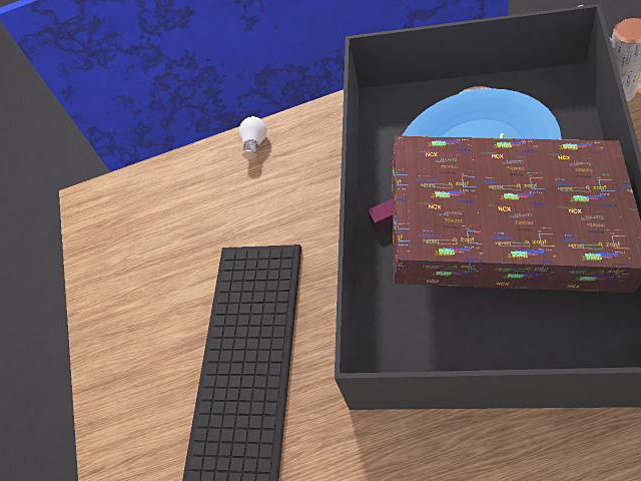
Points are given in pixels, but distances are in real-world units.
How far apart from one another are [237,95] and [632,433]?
1.10 meters

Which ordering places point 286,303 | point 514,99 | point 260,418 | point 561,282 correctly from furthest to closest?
point 514,99 > point 286,303 > point 260,418 > point 561,282

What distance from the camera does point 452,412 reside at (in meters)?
0.88

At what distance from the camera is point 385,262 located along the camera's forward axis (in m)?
1.01

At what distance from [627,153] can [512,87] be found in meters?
0.27

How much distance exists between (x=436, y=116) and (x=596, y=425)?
524 mm

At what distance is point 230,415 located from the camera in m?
0.92

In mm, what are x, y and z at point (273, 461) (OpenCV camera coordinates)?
(-61, 290, 870)

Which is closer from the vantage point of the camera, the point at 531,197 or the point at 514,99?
the point at 531,197

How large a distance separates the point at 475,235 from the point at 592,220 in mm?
148

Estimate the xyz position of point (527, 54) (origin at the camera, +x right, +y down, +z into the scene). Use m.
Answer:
(0.348, -0.313, 1.132)

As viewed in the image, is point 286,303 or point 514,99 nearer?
point 286,303

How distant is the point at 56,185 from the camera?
255.0 centimetres

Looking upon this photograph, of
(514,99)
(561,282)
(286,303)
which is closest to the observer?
(561,282)

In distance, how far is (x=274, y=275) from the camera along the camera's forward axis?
1.02m

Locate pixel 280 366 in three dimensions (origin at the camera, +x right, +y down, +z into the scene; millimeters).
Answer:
(-56, 177, 937)

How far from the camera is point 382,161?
3.653 feet

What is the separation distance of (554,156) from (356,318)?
35.0 cm

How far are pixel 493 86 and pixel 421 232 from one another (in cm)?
45.2

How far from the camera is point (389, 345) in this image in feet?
3.08

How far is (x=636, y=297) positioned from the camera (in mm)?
910

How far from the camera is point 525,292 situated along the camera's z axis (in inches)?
37.15
